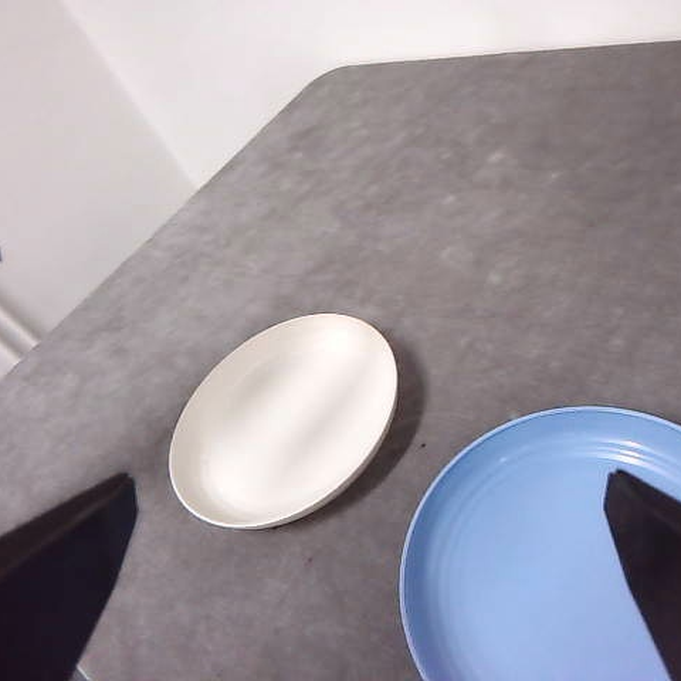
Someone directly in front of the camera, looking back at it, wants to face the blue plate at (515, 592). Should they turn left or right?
left
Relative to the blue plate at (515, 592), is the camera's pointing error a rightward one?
no
